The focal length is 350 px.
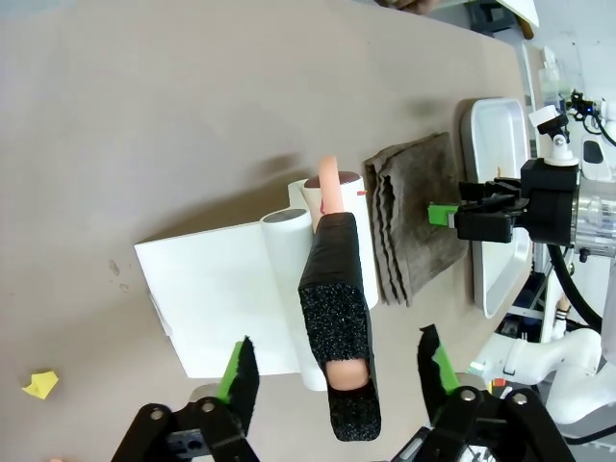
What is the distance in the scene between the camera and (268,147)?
0.251m

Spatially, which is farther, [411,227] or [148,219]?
[411,227]

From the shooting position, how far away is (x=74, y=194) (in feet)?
0.544

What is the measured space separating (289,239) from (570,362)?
0.849 metres

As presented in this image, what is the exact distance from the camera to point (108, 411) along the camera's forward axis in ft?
0.621

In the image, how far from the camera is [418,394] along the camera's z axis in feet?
1.545

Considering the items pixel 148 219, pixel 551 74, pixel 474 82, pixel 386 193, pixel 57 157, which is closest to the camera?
pixel 57 157

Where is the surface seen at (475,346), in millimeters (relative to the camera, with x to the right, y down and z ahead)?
(312, 189, 608)

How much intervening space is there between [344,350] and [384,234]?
0.238 m

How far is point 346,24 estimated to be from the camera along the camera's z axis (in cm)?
28.4

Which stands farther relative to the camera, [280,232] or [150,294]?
[150,294]

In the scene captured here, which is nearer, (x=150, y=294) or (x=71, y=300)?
(x=71, y=300)

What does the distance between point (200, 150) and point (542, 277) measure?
2353 mm

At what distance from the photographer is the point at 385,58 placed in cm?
32.6

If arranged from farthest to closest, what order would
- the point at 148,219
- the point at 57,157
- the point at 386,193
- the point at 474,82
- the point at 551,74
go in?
the point at 551,74, the point at 474,82, the point at 386,193, the point at 148,219, the point at 57,157

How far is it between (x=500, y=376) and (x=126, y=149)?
0.947 meters

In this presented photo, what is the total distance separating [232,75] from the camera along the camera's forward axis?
221 mm

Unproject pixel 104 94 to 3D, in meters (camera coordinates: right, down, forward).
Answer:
(-0.126, -0.092, 0.167)

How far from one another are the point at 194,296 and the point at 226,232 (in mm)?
48

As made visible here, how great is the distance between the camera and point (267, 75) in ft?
0.786

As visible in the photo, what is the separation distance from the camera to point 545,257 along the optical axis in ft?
5.559

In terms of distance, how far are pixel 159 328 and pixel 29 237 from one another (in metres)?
0.104

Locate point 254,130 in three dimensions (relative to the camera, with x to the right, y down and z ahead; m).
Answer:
(-0.044, -0.087, 0.241)
